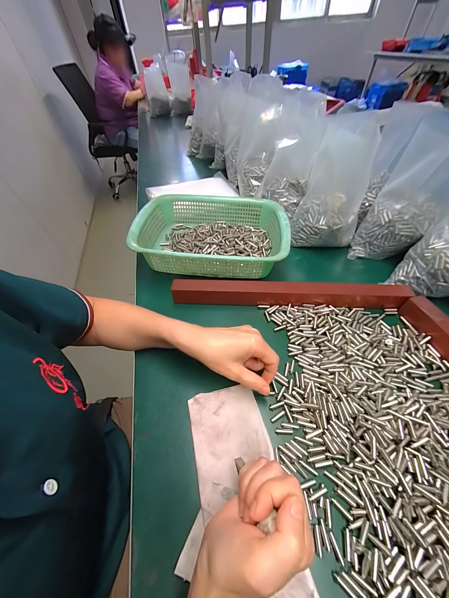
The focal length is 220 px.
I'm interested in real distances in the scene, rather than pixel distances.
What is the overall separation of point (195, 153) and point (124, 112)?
1335 millimetres

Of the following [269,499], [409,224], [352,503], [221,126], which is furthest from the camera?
[221,126]

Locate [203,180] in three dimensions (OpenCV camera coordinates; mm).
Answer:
(-66, -366, 672)

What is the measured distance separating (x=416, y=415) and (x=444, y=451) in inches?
1.50

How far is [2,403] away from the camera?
0.524ft

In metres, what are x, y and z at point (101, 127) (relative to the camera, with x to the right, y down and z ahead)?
(-0.995, -1.392, 1.767)

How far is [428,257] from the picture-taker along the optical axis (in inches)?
14.12

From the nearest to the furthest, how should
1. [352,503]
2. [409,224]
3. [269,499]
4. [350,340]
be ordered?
[269,499]
[352,503]
[350,340]
[409,224]

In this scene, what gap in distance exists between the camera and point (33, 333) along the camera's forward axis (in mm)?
225

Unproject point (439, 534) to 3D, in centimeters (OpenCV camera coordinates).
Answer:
(20.0, 22.0, 20.3)

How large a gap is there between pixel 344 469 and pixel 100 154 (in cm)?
264.2

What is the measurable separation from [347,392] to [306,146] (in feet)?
1.443

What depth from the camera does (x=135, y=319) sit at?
1.001 feet

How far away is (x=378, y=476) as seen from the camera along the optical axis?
0.752ft

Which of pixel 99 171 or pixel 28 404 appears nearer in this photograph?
pixel 28 404

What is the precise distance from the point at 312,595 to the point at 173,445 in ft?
0.563

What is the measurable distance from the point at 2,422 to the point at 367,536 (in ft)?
1.063

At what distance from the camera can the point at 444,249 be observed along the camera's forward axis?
348 millimetres

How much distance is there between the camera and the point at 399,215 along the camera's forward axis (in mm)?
402

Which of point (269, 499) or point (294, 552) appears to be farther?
point (269, 499)

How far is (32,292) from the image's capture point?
244mm

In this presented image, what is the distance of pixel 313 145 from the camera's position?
0.418 meters

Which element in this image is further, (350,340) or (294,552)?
(350,340)
